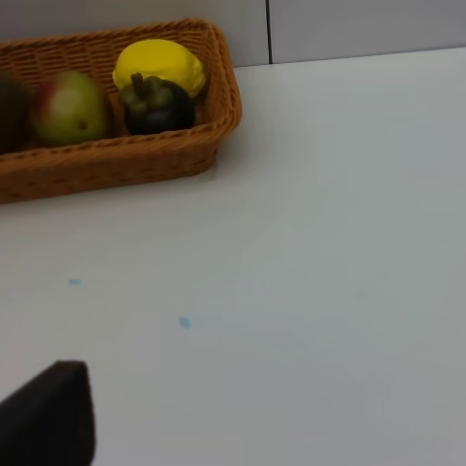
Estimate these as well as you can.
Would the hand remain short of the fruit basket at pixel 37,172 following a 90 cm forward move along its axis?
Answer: No
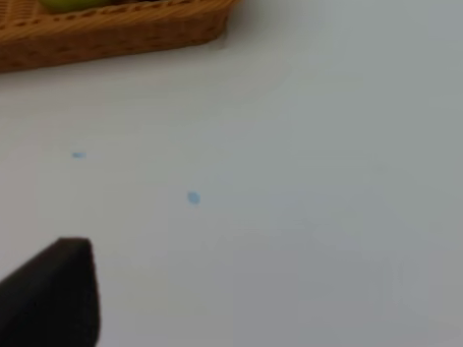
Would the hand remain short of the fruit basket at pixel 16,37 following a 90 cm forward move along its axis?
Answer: No
